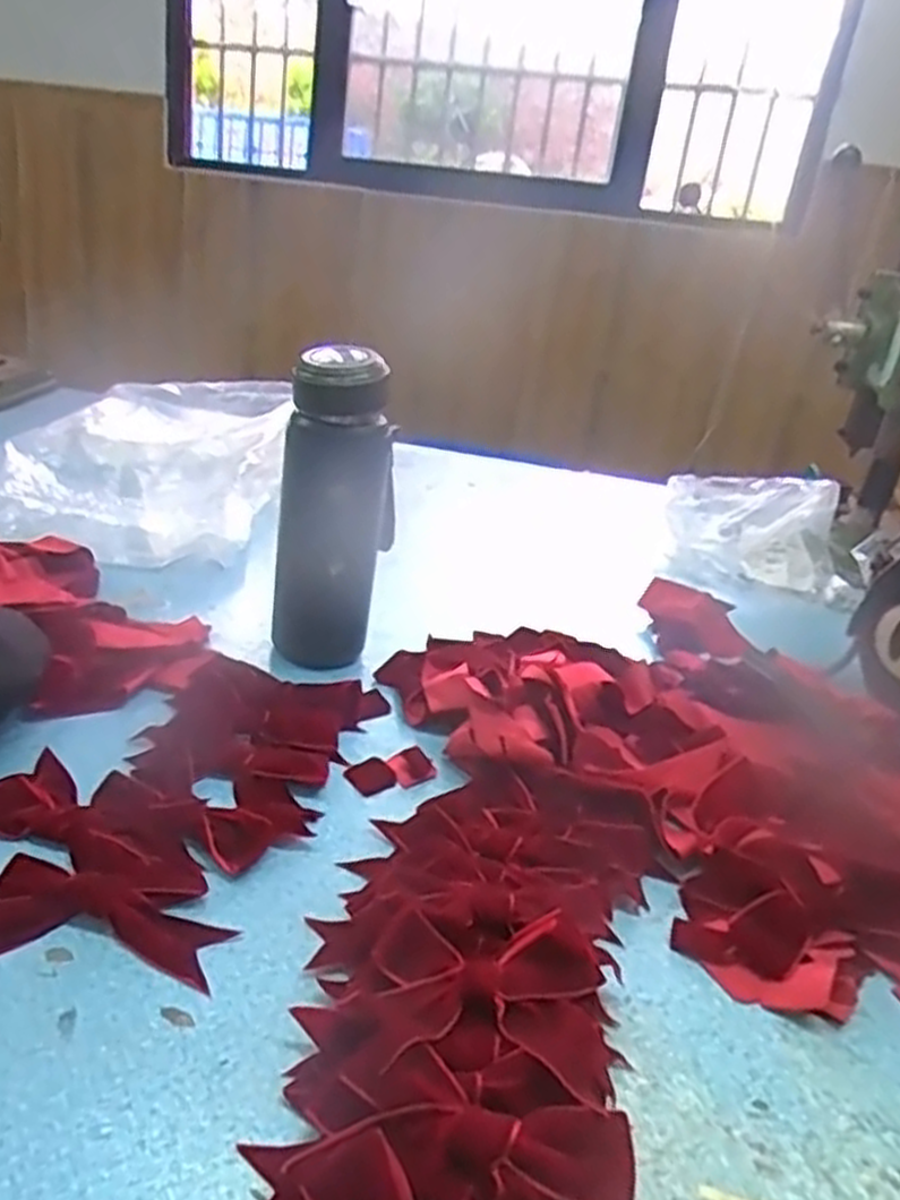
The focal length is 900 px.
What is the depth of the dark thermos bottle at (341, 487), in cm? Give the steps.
Edges: (347, 344), (326, 670)
Real span ≈ 27.0 cm
Span in the image = √((347 − 326)² + (670 − 344)²) = 327 px
Distance = focal length × real span ÷ span in the image = 900 × 27.0 ÷ 327 = 74.3 cm
